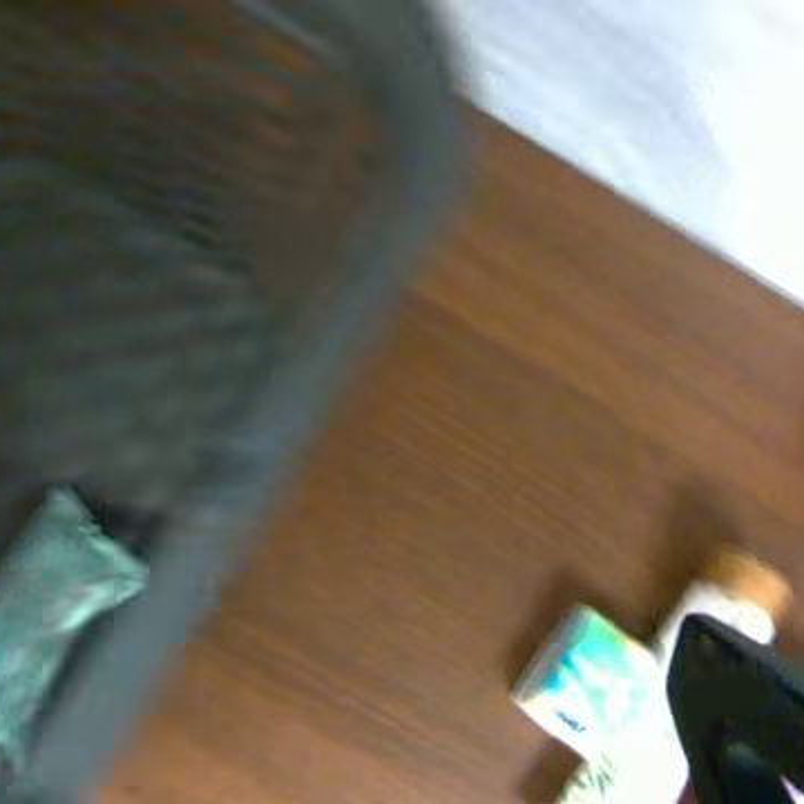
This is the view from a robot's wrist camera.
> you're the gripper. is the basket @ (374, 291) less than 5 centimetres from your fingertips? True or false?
False.
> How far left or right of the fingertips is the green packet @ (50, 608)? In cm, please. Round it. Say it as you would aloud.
Fourteen centimetres left.
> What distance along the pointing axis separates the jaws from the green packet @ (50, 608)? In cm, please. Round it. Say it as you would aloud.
Twenty-one centimetres.
